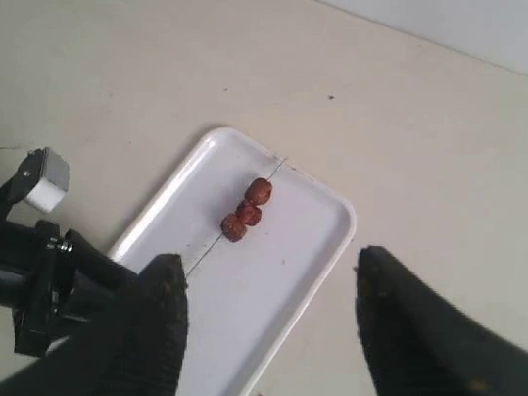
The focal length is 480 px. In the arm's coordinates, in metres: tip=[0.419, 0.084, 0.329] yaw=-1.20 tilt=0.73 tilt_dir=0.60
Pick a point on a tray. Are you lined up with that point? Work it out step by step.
Tray: pixel (284, 278)
Where the gripper would land if lowered vertically: (332, 318)
Offset right in the image ≈ -0.045 m
Offset up in the image ≈ 0.036 m
Image right, in the arm's axes = (cos(yaw), sin(yaw)) = (cos(-1.20), sin(-1.20)) = (0.362, -0.932)
Image up, in the arm's axes = (-sin(yaw), cos(yaw)) = (0.932, 0.362)
Move = offset right × image right + offset up × image up = -0.045 × (0.362, -0.932) + 0.036 × (0.932, 0.362) = (0.017, 0.055) m
New position = tip + move = (0.419, 0.084) + (0.017, 0.055) = (0.436, 0.139) m
Distance to move = √(0.017² + 0.055²) = 0.058 m
Lined up (within 0.02 m)? 0.058 ≥ 0.02, so no
